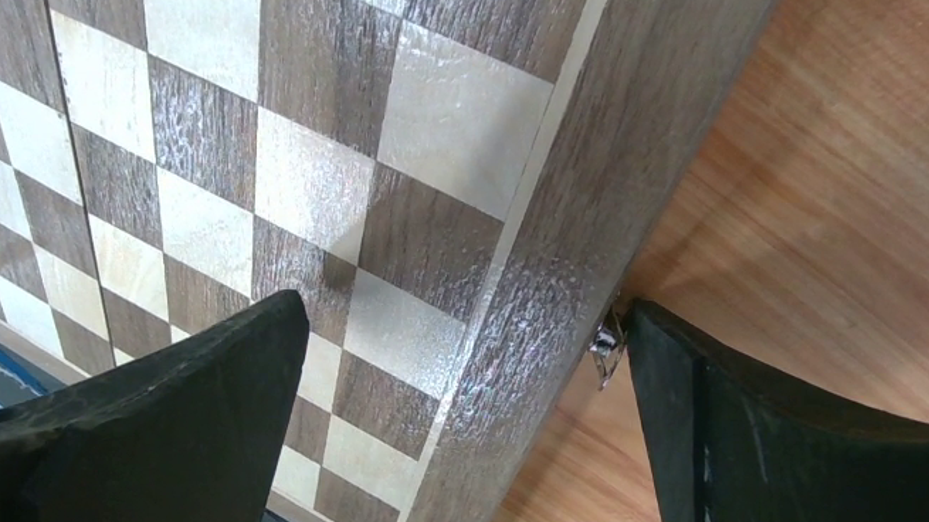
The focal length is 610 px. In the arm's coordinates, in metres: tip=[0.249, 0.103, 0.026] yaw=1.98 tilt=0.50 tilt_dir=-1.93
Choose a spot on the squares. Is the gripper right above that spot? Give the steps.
Squares: at (248, 152)
Spot straight below the gripper: (464, 306)
Gap right in the picture ≈ -0.053 m
Gap up in the picture ≈ 0.035 m
Picture right, in the arm's axes = (cos(yaw), sin(yaw)) = (cos(1.98), sin(1.98)) = (-0.398, 0.917)
Picture up, in the arm's axes = (-sin(yaw), cos(yaw)) = (-0.917, -0.398)
Move = gap right · picture right + gap up · picture up = -0.053 · (-0.398, 0.917) + 0.035 · (-0.917, -0.398) = (-0.011, -0.063) m
New position = tip + move = (0.249, 0.103) + (-0.011, -0.063) = (0.238, 0.040) m
Distance to move = √((-0.011)² + (-0.063)²) = 0.064 m
Lined up (within 0.02 m)? 0.064 ≥ 0.02, so no
